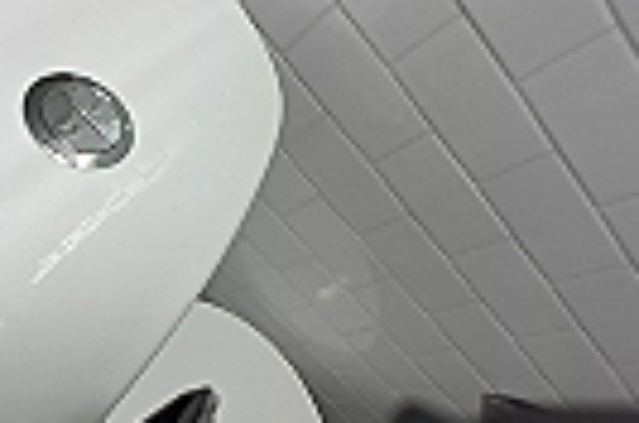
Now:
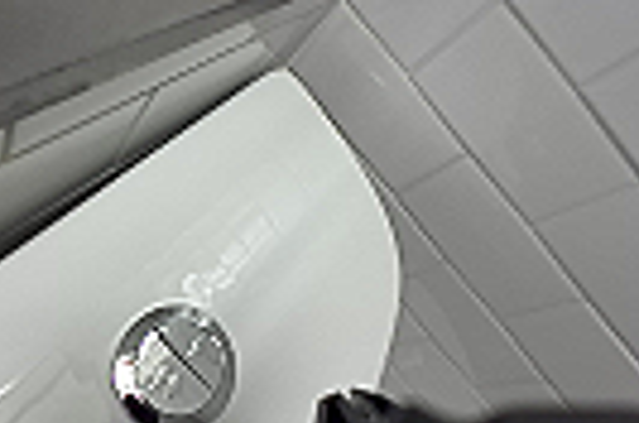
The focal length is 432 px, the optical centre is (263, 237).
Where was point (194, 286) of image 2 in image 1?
[90, 64]
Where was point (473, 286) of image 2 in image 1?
[349, 135]
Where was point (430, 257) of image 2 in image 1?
[313, 112]
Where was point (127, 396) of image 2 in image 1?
[33, 131]
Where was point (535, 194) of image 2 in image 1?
[390, 36]
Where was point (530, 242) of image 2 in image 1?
[389, 84]
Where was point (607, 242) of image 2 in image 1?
[444, 74]
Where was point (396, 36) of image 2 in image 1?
out of view
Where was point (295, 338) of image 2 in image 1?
[186, 124]
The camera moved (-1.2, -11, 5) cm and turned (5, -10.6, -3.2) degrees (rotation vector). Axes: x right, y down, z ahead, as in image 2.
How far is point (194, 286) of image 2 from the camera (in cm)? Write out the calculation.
In image 1: (90, 64)
Lens distortion: small
Corrected for the turn = (90, 64) rotated by (-5, 10.6, 3.2) degrees = (189, 108)
Parallax in y = 108 - 286 = -178 px
Pixels from centre = 108 - 237 = -129 px
Depth = (focal length · move down - pixels from centre · move ahead) / parallax = (432 · (-11) - (-129) · 5) / (-178) = (-4752 - (-645)) / (-178) = -4107 / (-178) = 23.1 cm
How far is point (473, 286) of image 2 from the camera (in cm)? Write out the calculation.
In image 1: (349, 135)
Lens distortion: small
Corrected for the turn = (349, 135) rotated by (-5, 10.6, 3.2) degrees = (439, 177)
Parallax in y = 177 - 286 = -109 px
Pixels from centre = 177 - 237 = -60 px
Depth = (focal length · move down - pixels from centre · move ahead) / parallax = (432 · (-11) - (-60) · 5) / (-109) = (-4752 - (-300)) / (-109) = -4452 / (-109) = 40.8 cm
